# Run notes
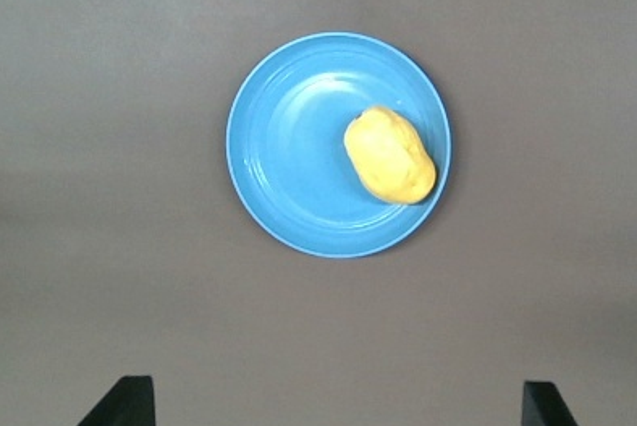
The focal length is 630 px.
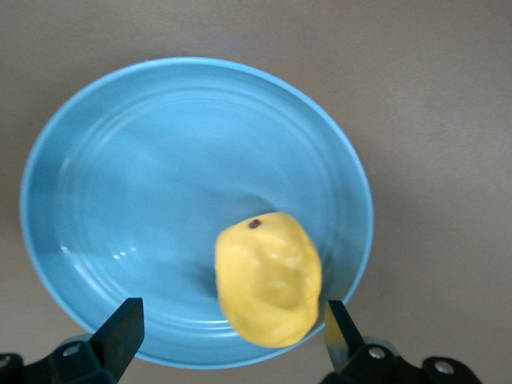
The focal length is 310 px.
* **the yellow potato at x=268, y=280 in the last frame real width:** 60 millimeters
